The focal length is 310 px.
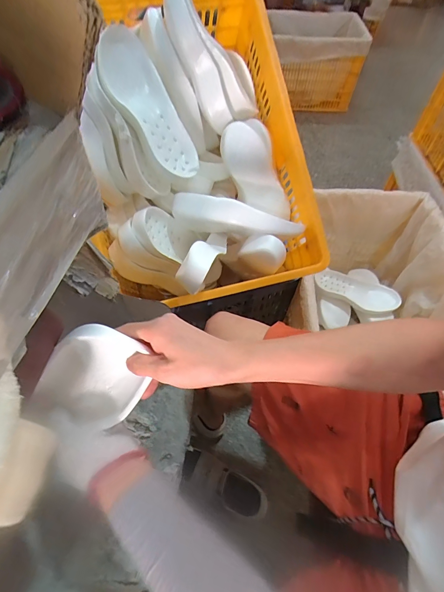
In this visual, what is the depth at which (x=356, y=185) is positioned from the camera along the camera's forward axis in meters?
1.896

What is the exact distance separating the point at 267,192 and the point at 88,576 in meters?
0.785

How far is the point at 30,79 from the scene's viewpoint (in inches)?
10.47

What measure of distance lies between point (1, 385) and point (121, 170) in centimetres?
51.6

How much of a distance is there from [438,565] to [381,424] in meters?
0.150

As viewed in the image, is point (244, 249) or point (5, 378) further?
point (244, 249)

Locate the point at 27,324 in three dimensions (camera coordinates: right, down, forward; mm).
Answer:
(-159, 23, 252)

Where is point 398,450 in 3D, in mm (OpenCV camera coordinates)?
(230, 200, 402)

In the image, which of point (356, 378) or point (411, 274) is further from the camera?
point (411, 274)

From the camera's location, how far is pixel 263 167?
2.256ft

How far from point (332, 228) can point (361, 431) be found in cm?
88.2

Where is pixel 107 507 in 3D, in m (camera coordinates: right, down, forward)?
(-0.114, 0.210, 0.307)

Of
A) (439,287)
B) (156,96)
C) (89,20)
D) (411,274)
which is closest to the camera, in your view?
(89,20)

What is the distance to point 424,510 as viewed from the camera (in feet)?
1.064

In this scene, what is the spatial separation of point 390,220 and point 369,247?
14.7cm

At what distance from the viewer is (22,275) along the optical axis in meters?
0.238

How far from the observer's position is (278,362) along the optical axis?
31.9 centimetres

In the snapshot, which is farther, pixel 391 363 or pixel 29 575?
pixel 29 575

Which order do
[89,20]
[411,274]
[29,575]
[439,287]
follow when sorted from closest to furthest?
[89,20] < [29,575] < [439,287] < [411,274]

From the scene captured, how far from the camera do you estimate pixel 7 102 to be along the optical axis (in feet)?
0.890

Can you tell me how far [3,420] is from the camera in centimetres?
22.1

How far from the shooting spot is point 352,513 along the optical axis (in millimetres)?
421

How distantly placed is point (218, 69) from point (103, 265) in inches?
18.84
